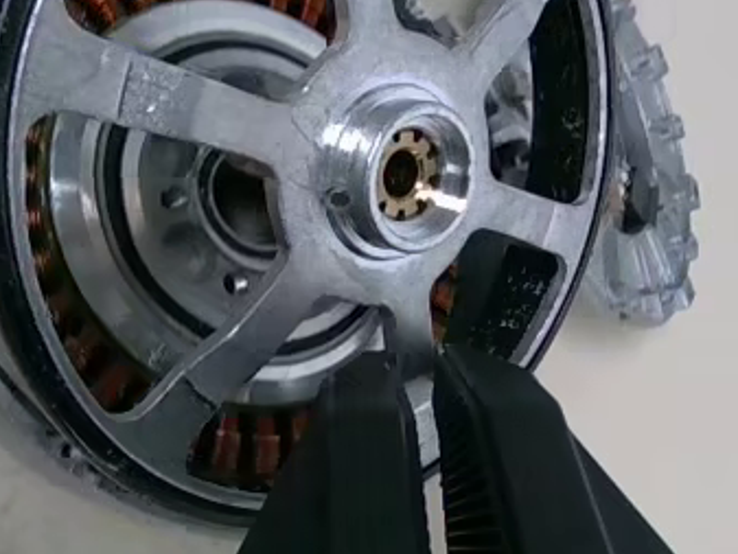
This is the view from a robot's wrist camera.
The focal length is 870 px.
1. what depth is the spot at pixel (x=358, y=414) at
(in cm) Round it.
The spot at pixel (x=358, y=414) sits about 8 centimetres away.
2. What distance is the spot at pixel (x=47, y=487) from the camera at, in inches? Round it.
It's about 5 inches away.
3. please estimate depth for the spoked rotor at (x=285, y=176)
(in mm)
92 millimetres or so.
